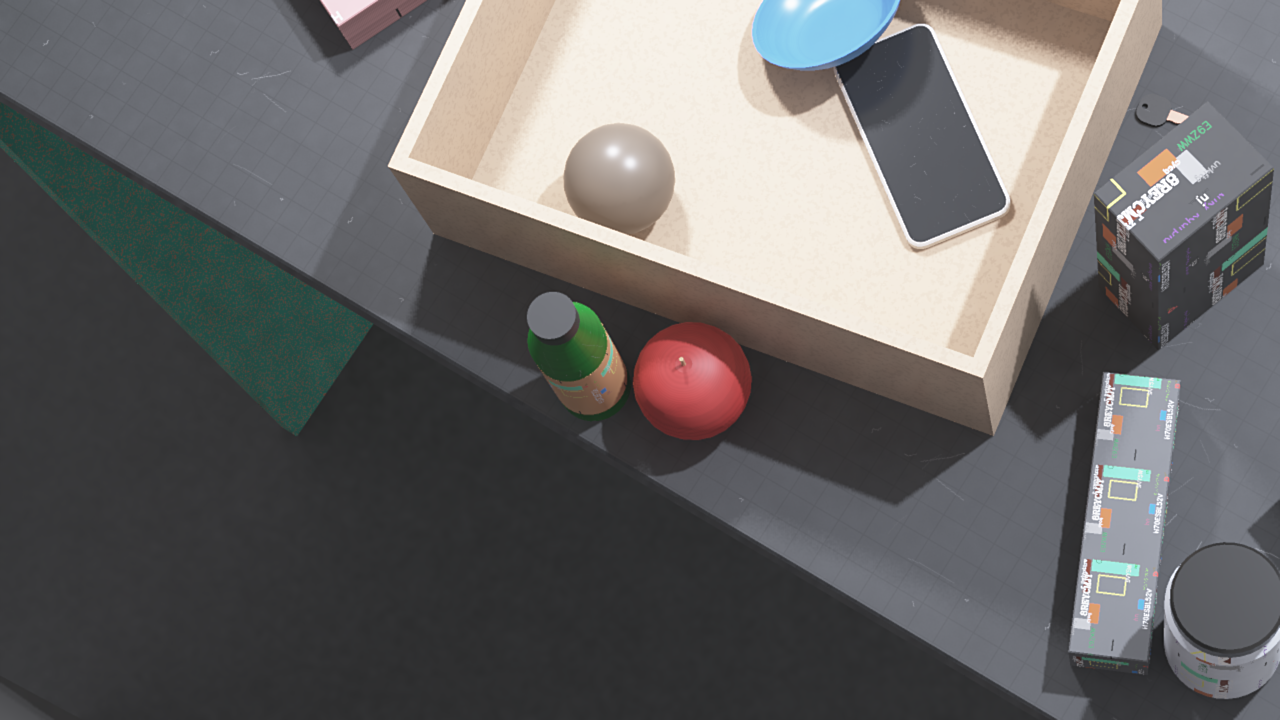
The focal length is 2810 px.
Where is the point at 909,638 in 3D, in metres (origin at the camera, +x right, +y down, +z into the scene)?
(0.168, 0.174, 1.752)

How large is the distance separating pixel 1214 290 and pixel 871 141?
245 millimetres

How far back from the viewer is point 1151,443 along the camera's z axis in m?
1.713

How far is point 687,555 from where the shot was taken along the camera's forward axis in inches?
107.20

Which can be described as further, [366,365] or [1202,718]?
[366,365]

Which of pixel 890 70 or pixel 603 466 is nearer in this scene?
pixel 890 70

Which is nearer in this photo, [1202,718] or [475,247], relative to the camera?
[1202,718]

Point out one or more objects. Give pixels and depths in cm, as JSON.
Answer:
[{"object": "box", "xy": [1124, 523], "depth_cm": 170.0}, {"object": "phone", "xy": [922, 137], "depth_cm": 183.1}]

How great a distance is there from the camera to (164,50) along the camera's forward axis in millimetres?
1961

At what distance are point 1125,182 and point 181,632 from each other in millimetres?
1418

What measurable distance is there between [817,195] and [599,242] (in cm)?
18.2

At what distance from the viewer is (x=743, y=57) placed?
188.0 cm

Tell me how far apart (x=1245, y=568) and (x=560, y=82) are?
23.03 inches

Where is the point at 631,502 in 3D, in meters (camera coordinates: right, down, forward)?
(-0.008, 0.139, 2.749)

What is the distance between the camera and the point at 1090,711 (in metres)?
1.707

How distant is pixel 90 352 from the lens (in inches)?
114.19

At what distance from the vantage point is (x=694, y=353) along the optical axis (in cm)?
175.1

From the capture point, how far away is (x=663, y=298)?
1.792 m
